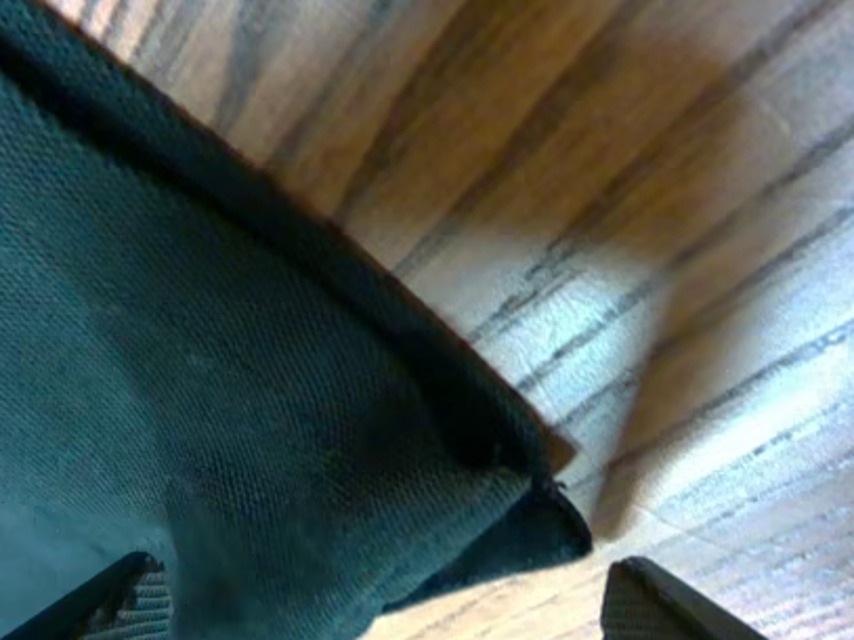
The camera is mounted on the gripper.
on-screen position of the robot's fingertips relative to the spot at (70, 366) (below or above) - below
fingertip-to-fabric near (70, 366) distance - 5 cm
